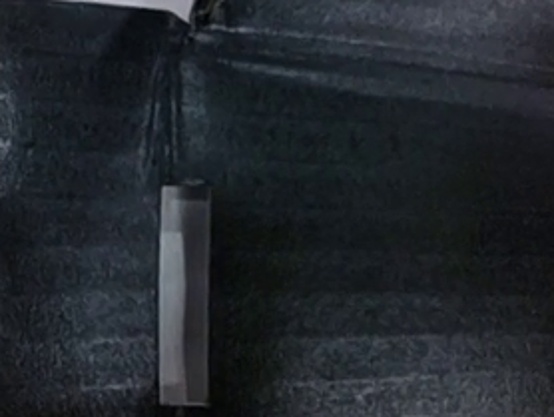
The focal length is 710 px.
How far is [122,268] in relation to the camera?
0.095 metres

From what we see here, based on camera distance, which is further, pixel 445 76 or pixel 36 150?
pixel 445 76

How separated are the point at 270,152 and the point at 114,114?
23mm

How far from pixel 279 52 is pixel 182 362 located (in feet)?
0.157

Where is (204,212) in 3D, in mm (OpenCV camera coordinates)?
(-10, 1, 99)

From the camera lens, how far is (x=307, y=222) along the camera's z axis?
0.103 m

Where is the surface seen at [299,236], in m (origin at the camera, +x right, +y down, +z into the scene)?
(0.003, 0.004, 0.103)

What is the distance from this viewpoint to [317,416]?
3.94 inches

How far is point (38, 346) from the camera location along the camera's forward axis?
0.294ft

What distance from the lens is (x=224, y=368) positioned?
0.097 meters

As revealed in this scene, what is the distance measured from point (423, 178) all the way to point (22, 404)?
0.068 meters

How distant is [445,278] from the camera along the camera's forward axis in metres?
0.108

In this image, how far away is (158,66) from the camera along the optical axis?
0.327 ft

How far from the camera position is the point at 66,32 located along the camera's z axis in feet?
0.314

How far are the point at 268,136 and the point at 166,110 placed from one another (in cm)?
1.5

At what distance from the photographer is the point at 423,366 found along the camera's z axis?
10.5cm

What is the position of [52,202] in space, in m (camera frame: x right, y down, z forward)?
(-0.030, -0.001, 0.092)

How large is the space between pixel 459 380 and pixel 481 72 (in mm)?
51

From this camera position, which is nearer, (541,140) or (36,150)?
(36,150)

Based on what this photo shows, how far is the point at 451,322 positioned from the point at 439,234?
1.4cm
